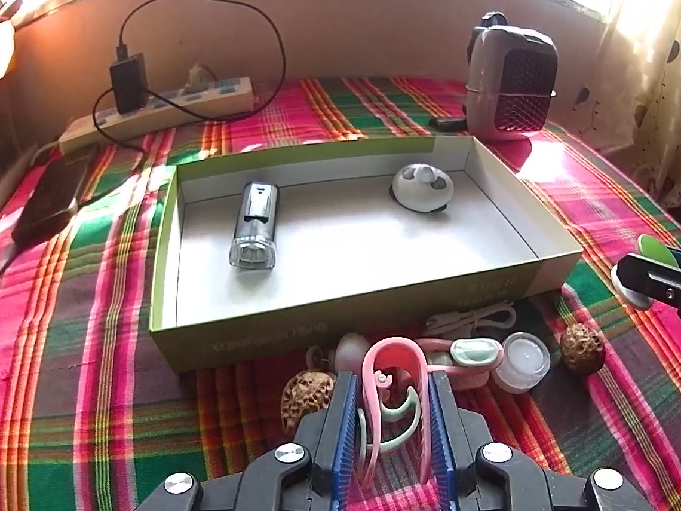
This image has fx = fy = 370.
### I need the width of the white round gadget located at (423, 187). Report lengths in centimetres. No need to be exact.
I'd estimate 5 cm.

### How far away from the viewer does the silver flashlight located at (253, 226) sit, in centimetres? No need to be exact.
Roughly 20 cm.

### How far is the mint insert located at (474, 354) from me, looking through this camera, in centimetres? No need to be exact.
Looks like 16 cm.

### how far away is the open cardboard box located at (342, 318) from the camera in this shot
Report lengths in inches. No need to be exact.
That's 7 in.

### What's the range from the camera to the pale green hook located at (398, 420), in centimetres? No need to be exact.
12 cm, roughly.

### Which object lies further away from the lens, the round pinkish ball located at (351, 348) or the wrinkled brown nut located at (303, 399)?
The round pinkish ball, I'd say.

